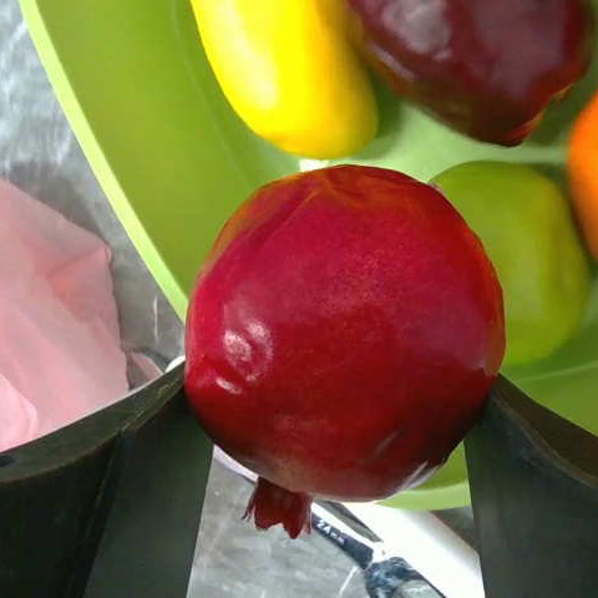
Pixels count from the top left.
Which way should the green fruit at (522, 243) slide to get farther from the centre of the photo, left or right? right
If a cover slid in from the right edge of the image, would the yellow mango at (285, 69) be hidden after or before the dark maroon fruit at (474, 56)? after
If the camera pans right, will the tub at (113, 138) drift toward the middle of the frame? no
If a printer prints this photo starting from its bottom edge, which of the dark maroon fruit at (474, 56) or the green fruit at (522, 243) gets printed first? the green fruit
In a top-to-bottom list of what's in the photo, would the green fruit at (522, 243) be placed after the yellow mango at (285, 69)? yes
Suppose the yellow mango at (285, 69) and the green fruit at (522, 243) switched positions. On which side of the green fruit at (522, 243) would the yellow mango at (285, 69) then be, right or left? right
